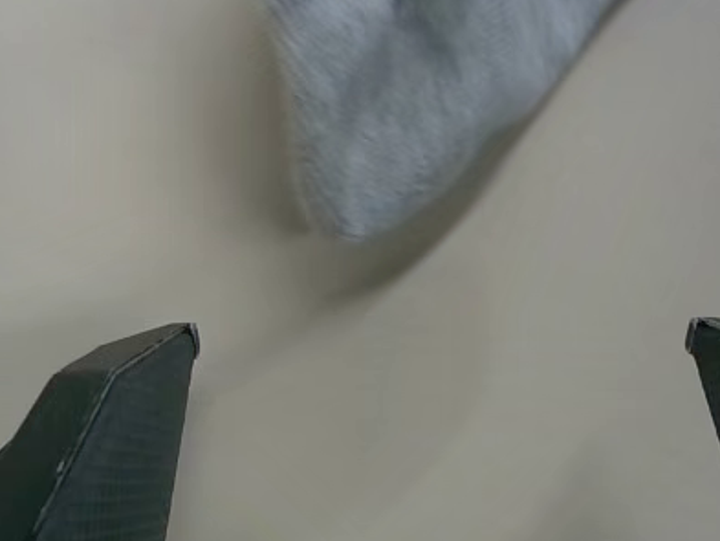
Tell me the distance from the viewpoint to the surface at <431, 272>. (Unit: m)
About 0.138 metres.

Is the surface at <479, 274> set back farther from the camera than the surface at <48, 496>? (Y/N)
Y.

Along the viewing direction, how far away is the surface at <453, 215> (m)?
About 0.144 metres.

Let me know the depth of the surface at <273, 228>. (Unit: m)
About 0.131 metres.

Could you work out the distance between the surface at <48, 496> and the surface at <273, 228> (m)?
About 0.077 metres.

